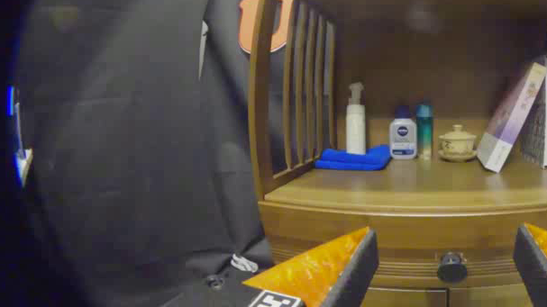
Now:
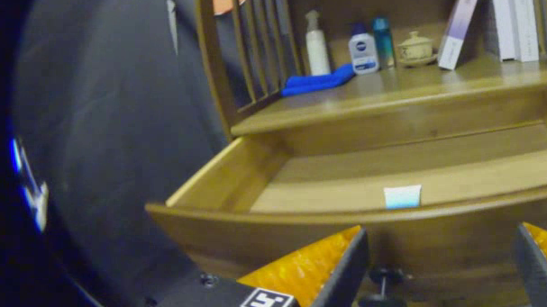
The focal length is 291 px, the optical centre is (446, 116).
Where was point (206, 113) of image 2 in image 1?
[217, 151]
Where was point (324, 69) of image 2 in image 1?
[360, 147]
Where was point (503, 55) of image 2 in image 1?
[545, 161]
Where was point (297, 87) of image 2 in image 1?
[332, 162]
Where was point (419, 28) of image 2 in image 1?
[463, 121]
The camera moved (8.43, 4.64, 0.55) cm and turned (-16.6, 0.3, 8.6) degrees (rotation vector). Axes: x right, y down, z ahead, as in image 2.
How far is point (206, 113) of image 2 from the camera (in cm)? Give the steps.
Match in image 1: (217, 151)
Lens distortion: too large to triangulate
Estimated depth ~ 89.8 cm
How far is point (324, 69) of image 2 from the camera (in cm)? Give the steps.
Match in image 1: (360, 147)
Lens distortion: too large to triangulate
Estimated depth ~ 63.3 cm
